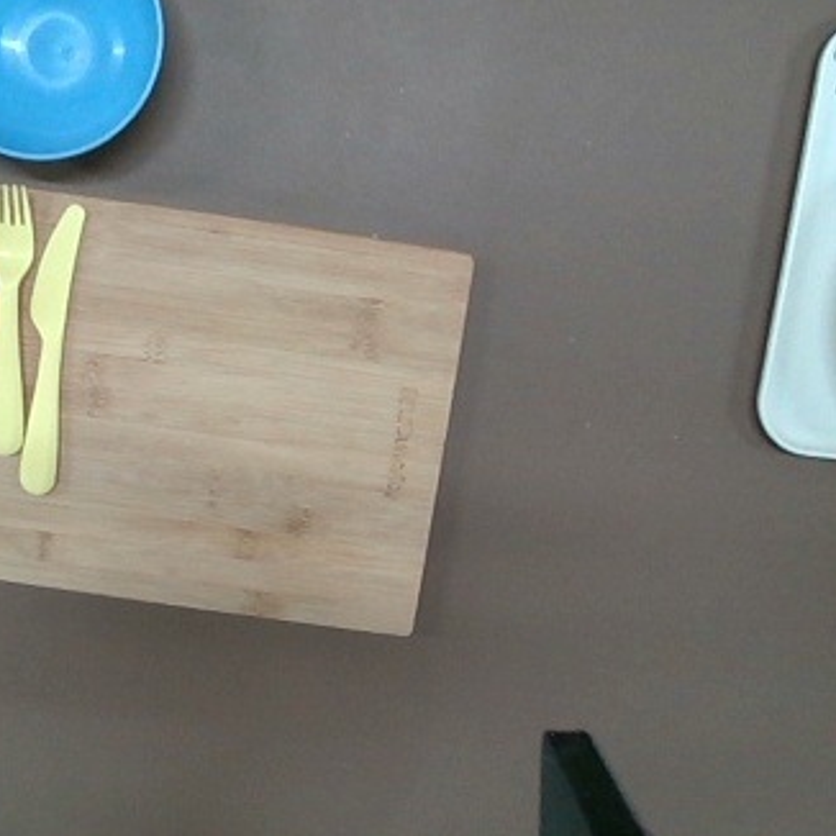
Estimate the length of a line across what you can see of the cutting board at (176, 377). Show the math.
Actual span ≈ 23.7 cm
Edge pixels: (143, 599), (201, 214)
Apparent span = √((201 - 143)² + (599 - 214)²) = 389 px
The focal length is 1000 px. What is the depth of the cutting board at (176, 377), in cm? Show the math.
Depth = focal length · actual span / apparent span = 1000 · 23.7 / 389 = 60.9 cm
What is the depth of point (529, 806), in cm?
64.4
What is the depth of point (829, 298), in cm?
60.4
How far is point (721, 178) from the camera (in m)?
0.598
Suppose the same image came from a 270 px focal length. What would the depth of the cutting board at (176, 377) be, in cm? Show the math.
Depth = focal length · actual span / apparent span = 270 · 23.7 / 389 = 16.4 cm
